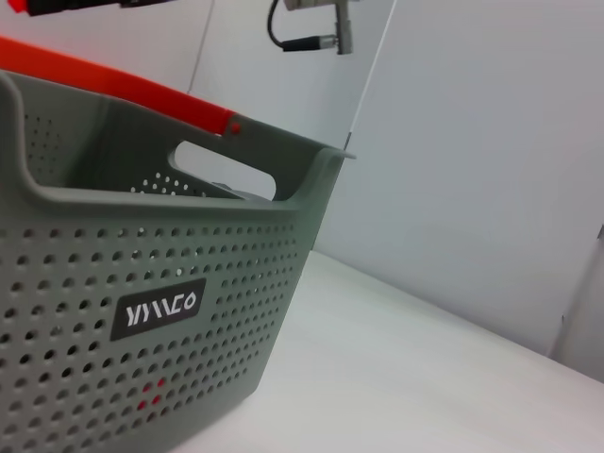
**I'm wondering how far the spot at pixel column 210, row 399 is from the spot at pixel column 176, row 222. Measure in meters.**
~0.142 meters

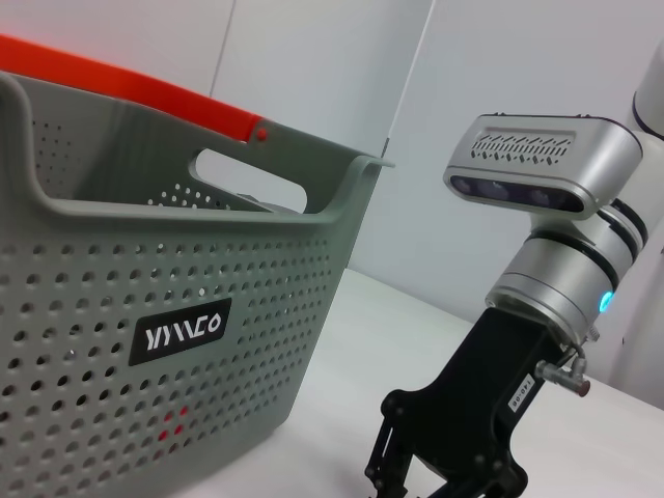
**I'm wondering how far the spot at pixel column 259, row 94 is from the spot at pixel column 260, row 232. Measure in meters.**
~0.407 meters

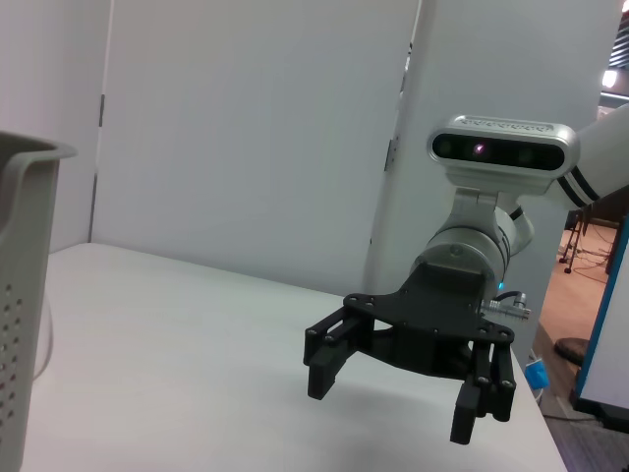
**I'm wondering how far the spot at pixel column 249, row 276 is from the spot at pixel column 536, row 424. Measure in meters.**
~0.422 meters

